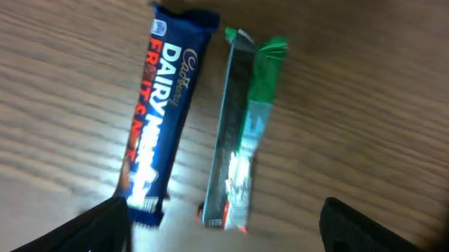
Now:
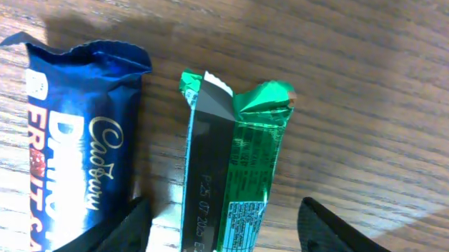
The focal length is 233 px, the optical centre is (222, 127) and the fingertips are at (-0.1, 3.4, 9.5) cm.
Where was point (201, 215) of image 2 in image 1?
[232, 109]
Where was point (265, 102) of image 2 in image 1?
[272, 47]
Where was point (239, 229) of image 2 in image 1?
[254, 119]
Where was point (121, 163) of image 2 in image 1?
[192, 79]
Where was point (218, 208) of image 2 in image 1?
[242, 104]
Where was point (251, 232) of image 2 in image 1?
[260, 123]
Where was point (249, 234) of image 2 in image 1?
[259, 124]
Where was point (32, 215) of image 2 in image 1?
[139, 104]
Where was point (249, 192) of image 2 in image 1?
[261, 96]
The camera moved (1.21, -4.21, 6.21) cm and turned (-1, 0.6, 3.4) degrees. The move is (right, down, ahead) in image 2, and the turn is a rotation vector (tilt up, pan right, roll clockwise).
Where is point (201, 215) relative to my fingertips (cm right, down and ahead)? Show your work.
Match in image 1: (232, 109)
Lens distortion: small
Corrected for the turn = (232, 109) rotated by (1, -0.6, -3.4) degrees = (228, 104)
Disparity in y = 104 - 215 = -111 px
Pixels from centre = 104 - 127 = -23 px
Depth = (focal length × move down - pixels from centre × move ahead) / disparity = (233 × (-4.21) - (-23) × 6.21) / (-111) = (-980.93 - (-142.83)) / (-111) = -838.1 / (-111) = 7.6 cm
Right of the camera = (x - centre x) × depth / focal length = (201 - 222) × 7.6 / 233 = -0.7 cm
Down from the camera = (y - centre y) × depth / focal length = (215 - 127) × 7.6 / 233 = 2.9 cm
From the fingertips = (right, down, depth) - fingertips = (-0.7, 2.9, 7.6) - (-0.1, 3.4, 9.5) = (-0.6, -0.5, -1.9) cm
Would closing now pinch that exact spot? maybe
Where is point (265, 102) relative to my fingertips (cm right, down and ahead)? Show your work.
Match in image 1: (272, 47)
Lens distortion: small
Corrected for the turn = (272, 47) rotated by (1, -0.6, -3.4) degrees = (265, 40)
Disparity in y = 40 - 102 = -62 px
Pixels from centre = 40 - 127 = -87 px
Depth = (focal length × move down - pixels from centre × move ahead) / disparity = (233 × (-4.21) - (-87) × 6.21) / (-62) = (-980.93 - (-540.27)) / (-62) = -440.66 / (-62) = 7.1 cm
Right of the camera = (x - centre x) × depth / focal length = (265 - 222) × 7.1 / 233 = 1.3 cm
Down from the camera = (y - centre y) × depth / focal length = (102 - 127) × 7.1 / 233 = -0.8 cm
From the fingertips = (right, down, depth) - fingertips = (1.3, -0.8, 7.1) - (-0.1, 3.4, 9.5) = (1.4, -4.2, -2.4) cm
Would closing now pinch that exact spot? no
